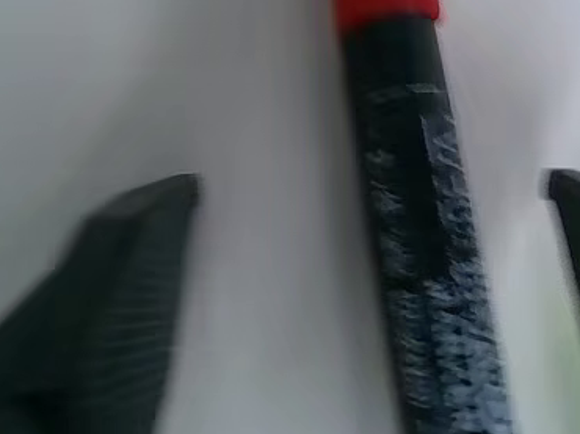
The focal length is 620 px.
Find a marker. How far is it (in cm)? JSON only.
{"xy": [435, 289], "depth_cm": 8.9}
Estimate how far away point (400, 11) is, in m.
0.101
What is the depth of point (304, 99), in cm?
11.1
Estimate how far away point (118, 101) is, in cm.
10.0
